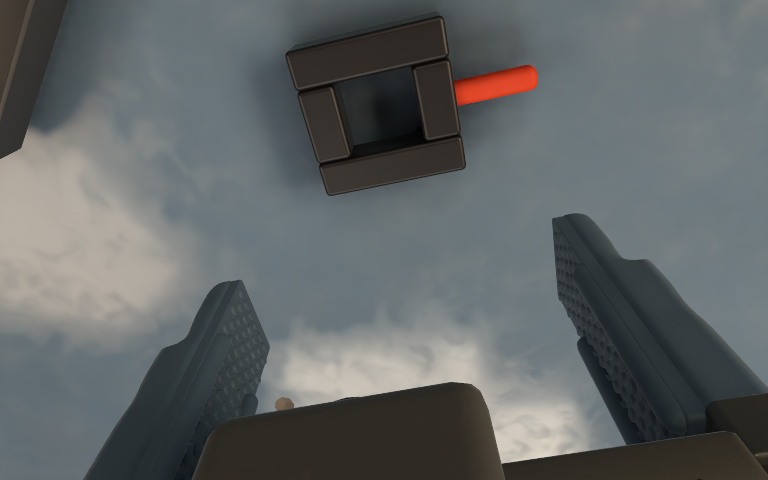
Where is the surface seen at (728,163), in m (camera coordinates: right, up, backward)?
(0.230, 0.051, -0.335)

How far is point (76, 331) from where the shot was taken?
41.2 centimetres

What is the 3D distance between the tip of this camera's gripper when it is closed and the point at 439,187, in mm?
198

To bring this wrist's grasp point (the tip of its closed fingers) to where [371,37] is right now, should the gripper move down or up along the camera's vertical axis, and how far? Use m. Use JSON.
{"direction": "up", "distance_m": 0.124}

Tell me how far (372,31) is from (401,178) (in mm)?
87

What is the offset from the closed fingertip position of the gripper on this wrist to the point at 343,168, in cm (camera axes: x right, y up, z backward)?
(-3.0, 5.9, -15.3)

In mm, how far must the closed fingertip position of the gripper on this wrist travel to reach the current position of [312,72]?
172

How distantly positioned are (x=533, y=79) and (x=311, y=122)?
13.0cm

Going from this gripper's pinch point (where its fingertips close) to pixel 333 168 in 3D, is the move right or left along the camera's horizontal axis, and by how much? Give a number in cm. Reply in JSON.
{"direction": "left", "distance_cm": 3.6}

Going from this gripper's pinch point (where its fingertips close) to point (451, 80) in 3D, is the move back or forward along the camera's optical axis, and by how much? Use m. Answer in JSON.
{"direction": "forward", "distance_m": 0.127}

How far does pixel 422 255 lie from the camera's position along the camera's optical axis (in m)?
0.373

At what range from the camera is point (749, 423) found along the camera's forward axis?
75 mm

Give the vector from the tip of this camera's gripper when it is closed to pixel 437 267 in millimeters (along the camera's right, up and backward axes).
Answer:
(35, -6, -220)

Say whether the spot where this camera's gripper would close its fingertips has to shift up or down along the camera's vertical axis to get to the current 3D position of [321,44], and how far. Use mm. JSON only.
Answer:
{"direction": "up", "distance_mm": 122}

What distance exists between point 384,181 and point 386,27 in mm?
89

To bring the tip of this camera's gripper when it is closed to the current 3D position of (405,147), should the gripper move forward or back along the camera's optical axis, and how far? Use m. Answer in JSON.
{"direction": "forward", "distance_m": 0.147}

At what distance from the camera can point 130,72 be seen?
31.1 centimetres

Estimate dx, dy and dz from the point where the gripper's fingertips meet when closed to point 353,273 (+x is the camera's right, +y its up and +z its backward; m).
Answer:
(-0.028, -0.011, -0.224)

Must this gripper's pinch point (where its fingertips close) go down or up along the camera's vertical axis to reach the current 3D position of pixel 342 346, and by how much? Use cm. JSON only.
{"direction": "down", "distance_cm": 7.4}

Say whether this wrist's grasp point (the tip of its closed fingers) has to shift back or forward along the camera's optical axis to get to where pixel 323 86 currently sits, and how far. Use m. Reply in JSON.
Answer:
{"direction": "forward", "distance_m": 0.131}
